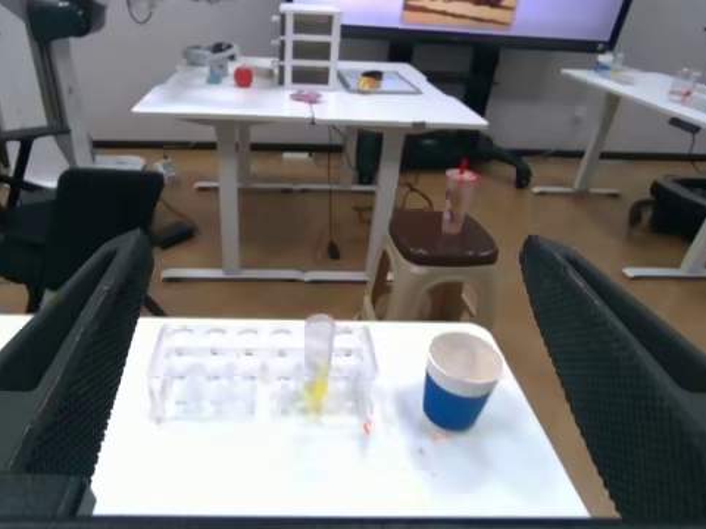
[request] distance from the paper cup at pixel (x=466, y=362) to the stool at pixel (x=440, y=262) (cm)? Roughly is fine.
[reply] 88
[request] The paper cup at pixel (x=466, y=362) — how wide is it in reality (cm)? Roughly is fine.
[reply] 7
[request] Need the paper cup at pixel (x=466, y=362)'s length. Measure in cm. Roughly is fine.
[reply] 10
